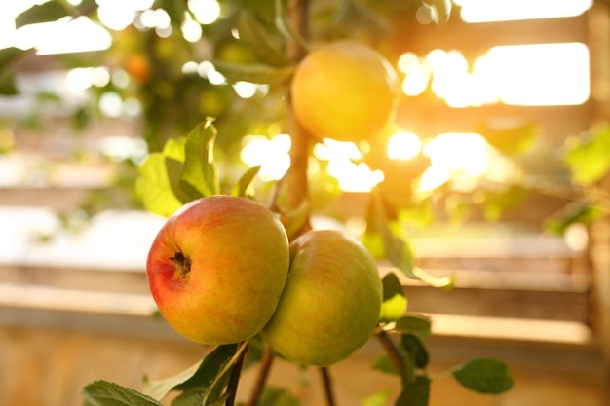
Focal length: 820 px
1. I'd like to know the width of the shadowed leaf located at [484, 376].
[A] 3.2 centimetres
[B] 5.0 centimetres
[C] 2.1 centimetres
[C]
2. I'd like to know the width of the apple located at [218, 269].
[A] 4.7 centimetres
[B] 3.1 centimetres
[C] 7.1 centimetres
[C]
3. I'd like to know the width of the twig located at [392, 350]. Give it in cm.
0.5 centimetres.
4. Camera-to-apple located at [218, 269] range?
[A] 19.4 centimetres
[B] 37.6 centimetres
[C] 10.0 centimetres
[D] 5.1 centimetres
[B]
